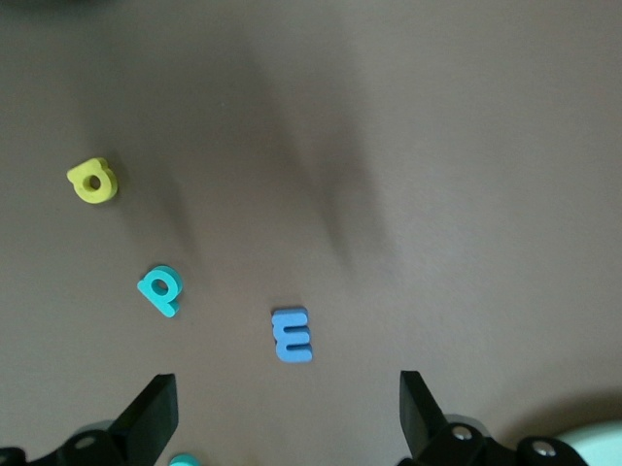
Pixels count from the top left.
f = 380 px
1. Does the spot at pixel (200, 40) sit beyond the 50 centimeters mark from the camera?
no
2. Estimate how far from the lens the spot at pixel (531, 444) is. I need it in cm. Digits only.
9.8
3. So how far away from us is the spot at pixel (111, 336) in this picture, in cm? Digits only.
26.8
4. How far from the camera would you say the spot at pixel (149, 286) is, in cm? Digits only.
24.8
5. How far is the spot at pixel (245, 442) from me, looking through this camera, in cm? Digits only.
28.5
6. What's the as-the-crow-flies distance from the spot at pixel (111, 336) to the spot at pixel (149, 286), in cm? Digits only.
5.7
